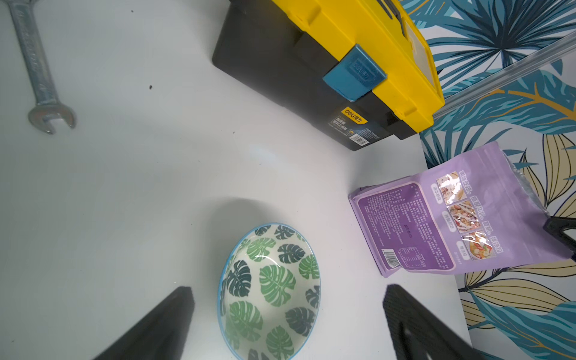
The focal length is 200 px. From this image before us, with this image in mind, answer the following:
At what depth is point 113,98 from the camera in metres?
0.21

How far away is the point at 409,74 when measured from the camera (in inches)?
10.78

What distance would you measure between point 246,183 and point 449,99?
0.81 metres

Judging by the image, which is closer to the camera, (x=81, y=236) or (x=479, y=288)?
(x=81, y=236)

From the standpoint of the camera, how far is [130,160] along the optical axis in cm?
20.7

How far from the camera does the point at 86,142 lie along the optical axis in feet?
0.62

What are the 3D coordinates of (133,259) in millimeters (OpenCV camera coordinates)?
(-144, 70, 187)

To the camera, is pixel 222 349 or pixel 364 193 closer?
pixel 222 349

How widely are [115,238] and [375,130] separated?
40.1 cm

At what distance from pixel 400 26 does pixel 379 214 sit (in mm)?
280

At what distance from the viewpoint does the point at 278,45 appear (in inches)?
9.77

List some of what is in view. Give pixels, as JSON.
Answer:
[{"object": "wrench", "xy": [40, 78]}]

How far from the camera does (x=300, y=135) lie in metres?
0.37

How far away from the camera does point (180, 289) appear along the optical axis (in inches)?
3.51

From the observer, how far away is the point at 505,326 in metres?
0.55

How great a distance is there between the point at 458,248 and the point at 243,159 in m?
0.34

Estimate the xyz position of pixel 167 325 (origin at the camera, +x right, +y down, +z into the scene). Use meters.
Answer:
(-0.046, 0.052, 0.076)

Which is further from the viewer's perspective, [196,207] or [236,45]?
[236,45]
